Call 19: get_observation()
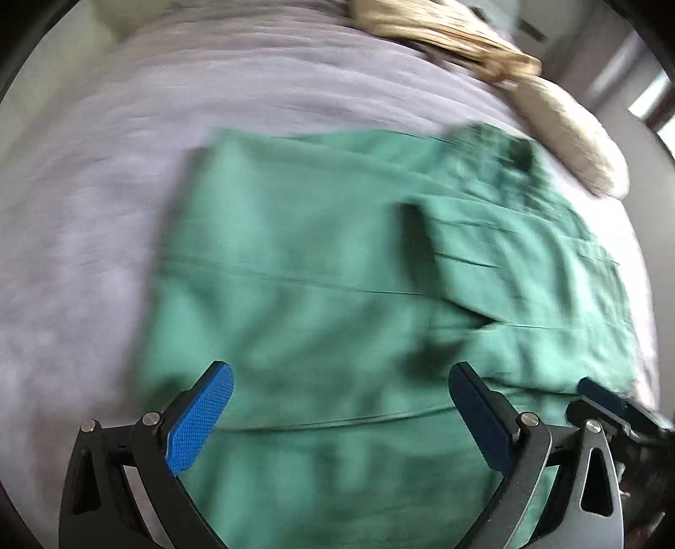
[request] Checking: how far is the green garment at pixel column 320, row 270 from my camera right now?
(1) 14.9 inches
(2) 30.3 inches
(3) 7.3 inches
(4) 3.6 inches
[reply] 3
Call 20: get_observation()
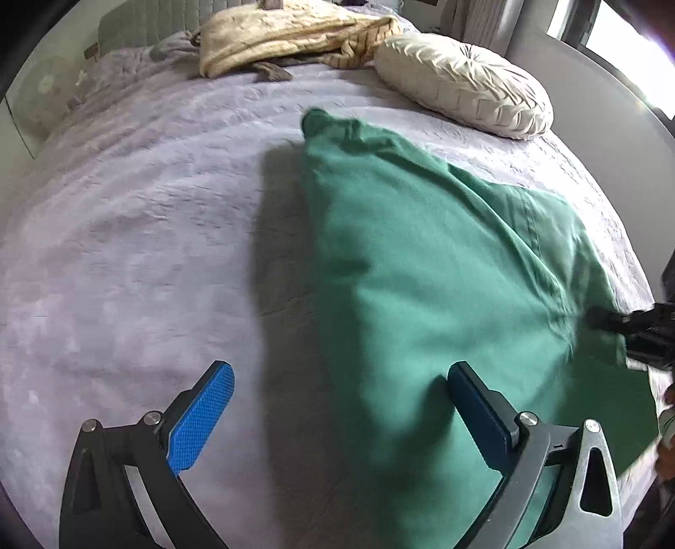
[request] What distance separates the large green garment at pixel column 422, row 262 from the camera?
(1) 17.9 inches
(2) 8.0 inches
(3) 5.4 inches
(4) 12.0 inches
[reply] 3
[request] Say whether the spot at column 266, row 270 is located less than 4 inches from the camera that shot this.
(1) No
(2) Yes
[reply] 1
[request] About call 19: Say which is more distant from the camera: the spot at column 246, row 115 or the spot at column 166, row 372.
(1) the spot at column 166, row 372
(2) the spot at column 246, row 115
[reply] 2
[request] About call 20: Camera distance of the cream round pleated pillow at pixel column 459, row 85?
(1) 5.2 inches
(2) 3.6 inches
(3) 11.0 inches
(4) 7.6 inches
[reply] 3
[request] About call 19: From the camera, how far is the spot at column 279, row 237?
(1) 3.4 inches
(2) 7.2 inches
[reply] 2
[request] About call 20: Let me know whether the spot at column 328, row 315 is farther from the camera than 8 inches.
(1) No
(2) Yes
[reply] 1
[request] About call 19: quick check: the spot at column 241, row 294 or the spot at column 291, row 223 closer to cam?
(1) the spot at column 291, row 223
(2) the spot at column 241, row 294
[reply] 2
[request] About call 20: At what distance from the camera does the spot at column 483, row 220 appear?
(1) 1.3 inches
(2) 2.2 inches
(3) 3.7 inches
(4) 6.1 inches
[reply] 4
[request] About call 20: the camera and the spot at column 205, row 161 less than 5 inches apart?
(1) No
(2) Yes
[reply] 1
